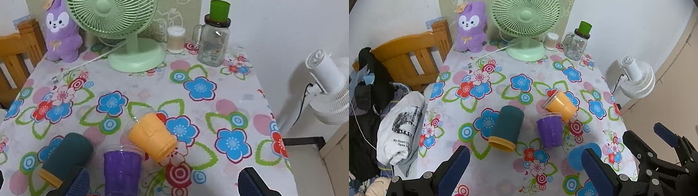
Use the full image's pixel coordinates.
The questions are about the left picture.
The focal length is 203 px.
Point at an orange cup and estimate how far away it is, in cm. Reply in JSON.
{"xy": [153, 137], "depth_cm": 34.7}
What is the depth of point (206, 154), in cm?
38.8
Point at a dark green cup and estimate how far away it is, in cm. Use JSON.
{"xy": [67, 157], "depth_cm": 32.5}
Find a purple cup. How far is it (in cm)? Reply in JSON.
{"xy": [122, 173], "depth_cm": 30.0}
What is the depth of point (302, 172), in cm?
109.3
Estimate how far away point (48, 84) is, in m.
0.53
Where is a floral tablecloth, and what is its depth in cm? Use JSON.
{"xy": [231, 185], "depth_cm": 34.4}
